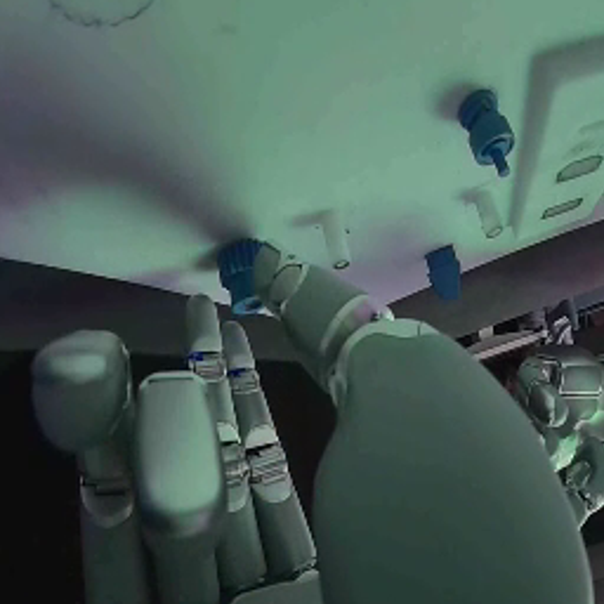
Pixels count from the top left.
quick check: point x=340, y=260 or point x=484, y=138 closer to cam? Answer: Point x=484, y=138.
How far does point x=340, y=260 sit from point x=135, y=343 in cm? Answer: Around 15.4 cm.
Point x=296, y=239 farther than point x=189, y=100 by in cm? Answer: Around 7.3 cm.
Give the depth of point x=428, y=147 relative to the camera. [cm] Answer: Around 11.0 cm.
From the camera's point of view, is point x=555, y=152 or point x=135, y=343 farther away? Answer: Point x=135, y=343.
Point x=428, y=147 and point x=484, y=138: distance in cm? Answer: Around 2.4 cm.
